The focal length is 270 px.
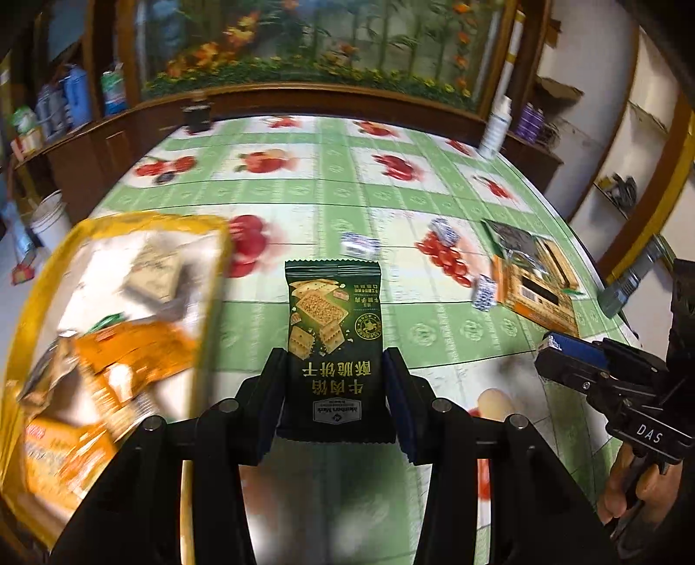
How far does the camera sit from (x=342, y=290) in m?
0.137

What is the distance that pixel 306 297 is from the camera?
0.443 feet

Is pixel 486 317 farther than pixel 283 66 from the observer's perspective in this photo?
No

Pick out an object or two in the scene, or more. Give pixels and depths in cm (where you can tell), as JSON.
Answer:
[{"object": "green fruit-print tablecloth", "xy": [304, 191], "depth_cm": 31.2}, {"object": "yellow-rimmed tray", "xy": [30, 306]}, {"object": "dark green cracker packet", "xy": [333, 343], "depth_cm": 12.2}]

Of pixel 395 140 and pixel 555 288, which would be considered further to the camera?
pixel 395 140

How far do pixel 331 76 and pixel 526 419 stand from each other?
4.378 ft

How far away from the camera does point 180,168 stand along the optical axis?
335mm

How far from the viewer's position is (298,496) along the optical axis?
0.121 meters

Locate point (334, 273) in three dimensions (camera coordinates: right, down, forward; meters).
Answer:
(0.000, -0.006, 0.142)

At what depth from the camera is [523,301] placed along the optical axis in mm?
217

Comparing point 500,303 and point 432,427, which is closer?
point 432,427

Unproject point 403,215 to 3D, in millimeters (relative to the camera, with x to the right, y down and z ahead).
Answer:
(81, -82, 302)

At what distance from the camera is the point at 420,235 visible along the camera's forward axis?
0.926ft

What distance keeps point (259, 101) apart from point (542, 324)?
125.8 cm

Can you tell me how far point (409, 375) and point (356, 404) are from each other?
0.089 feet

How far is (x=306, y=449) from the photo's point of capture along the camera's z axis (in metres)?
0.142

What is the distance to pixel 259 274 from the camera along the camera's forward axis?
22.4cm

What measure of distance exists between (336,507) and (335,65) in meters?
1.386
